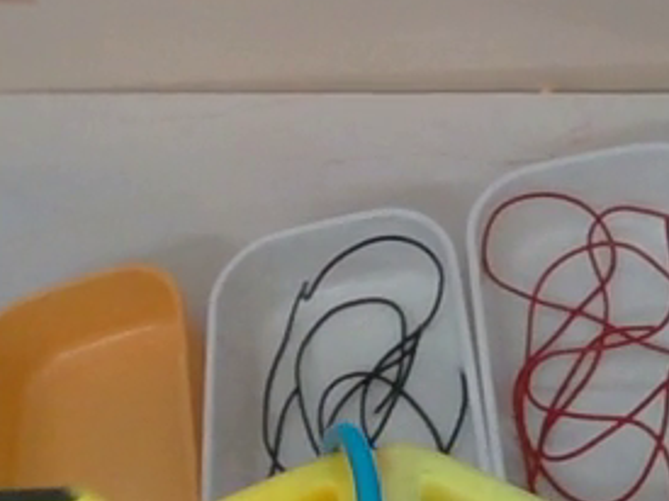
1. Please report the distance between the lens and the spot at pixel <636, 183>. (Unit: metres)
Roughly 0.612 m
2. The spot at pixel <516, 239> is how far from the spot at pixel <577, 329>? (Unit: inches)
Roughly 2.8 in
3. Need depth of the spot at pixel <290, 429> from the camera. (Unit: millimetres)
Roughly 630 mm
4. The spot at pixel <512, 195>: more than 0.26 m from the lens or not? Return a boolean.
True
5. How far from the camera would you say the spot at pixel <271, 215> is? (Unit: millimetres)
Roughly 734 mm
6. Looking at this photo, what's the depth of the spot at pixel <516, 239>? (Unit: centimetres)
Roughly 62.9 cm
